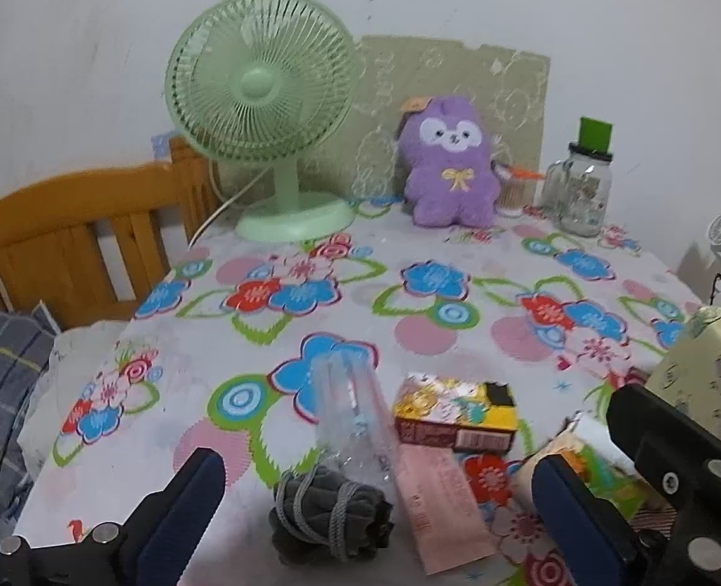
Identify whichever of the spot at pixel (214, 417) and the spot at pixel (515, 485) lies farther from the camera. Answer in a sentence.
Of the spot at pixel (214, 417) and the spot at pixel (515, 485), the more remote from the camera is the spot at pixel (214, 417).
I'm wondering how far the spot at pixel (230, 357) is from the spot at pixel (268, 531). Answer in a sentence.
Measured in 3D, the distance from the spot at pixel (268, 531) to the spot at pixel (230, 357) is 0.159 meters.
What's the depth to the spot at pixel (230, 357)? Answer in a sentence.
The camera's distance to the spot at pixel (230, 357) comes out to 0.308 meters.
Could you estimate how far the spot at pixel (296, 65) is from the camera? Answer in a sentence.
Relative to the camera, the spot at pixel (296, 65) sits at a depth of 0.358 meters.
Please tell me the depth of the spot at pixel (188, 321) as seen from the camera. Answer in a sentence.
The spot at pixel (188, 321) appears at a camera distance of 0.355 meters.
